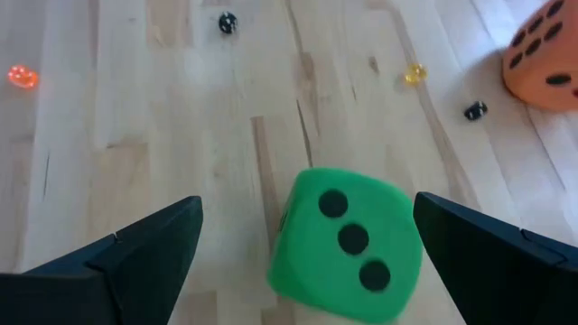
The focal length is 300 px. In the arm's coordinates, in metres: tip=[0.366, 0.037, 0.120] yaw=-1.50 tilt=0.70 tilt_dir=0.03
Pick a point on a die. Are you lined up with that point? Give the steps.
Die: pixel (346, 244)
Going straight down, the gripper lands at: (303, 228)
Gap right in the picture ≈ 0.023 m
Gap up in the picture ≈ -0.008 m
Picture right, in the arm's axes = (cos(yaw), sin(yaw)) = (cos(-1.50), sin(-1.50)) = (0.071, -0.997)
Picture up, in the arm's axes = (-sin(yaw), cos(yaw)) = (0.997, 0.071)
Move = gap right × picture right + gap up × picture up = 0.023 × (0.071, -0.997) + (-0.008) × (0.997, 0.071) = (-0.006, -0.023) m
Goal = tip + move = (0.366, 0.037) + (-0.006, -0.023) = (0.360, 0.014) m
Length of the move = √((-0.006)² + (-0.023)²) = 0.024 m
Lined up (within 0.02 m)? 0.024 ≥ 0.02, so no
